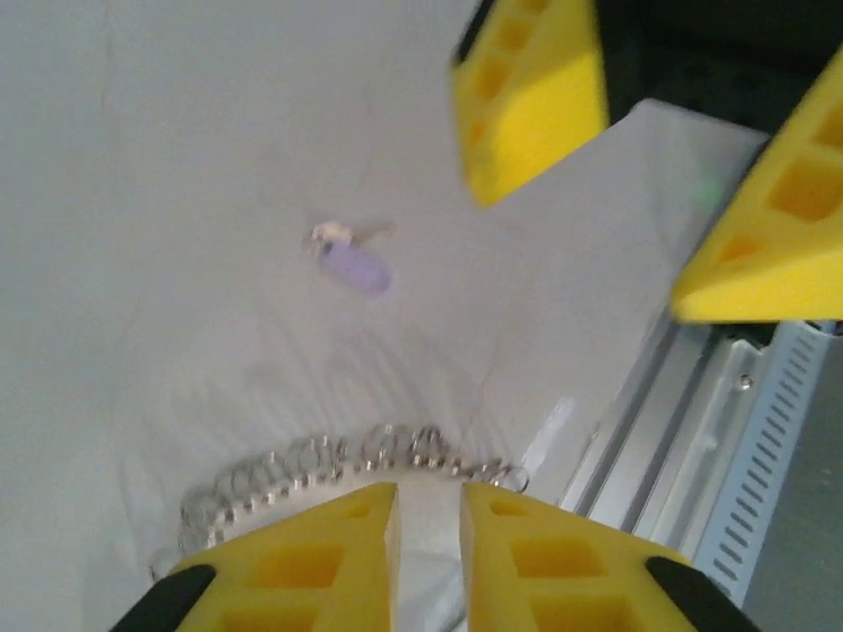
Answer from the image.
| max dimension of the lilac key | 5 cm |
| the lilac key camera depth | 32 cm |
